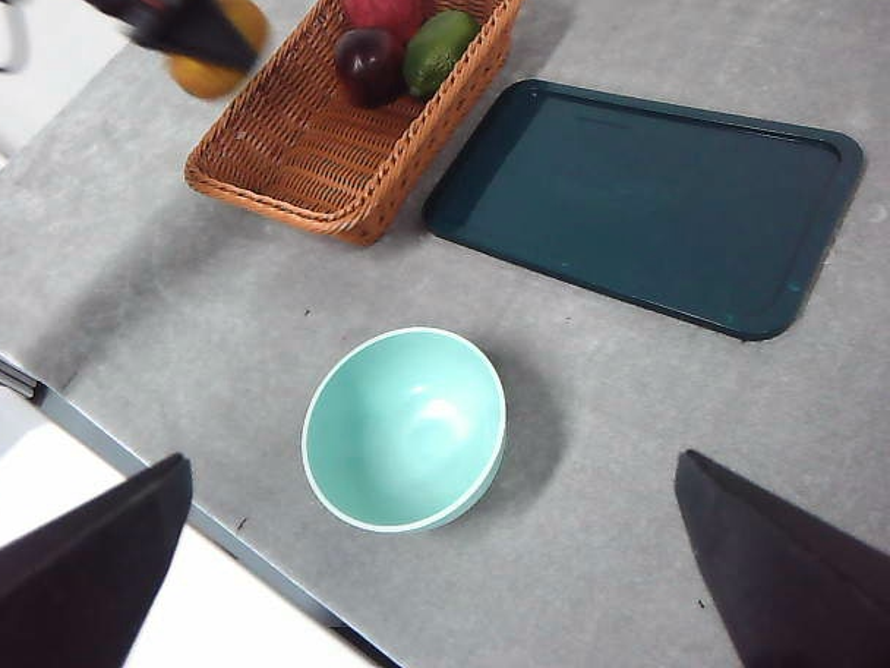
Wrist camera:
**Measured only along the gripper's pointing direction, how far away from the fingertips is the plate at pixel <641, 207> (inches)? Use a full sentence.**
For the fingertips to be even with the plate at pixel <641, 207>, the arm must advance 13.5 inches.

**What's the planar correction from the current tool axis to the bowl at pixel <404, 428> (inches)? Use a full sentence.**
The alignment correction needed for the bowl at pixel <404, 428> in the gripper frame is 0.7 inches to the left and 5.8 inches down.

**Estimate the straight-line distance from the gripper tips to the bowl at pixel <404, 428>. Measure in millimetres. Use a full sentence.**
The gap between the jaw tips and the bowl at pixel <404, 428> is about 301 millimetres.

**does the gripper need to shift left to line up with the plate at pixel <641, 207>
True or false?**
false

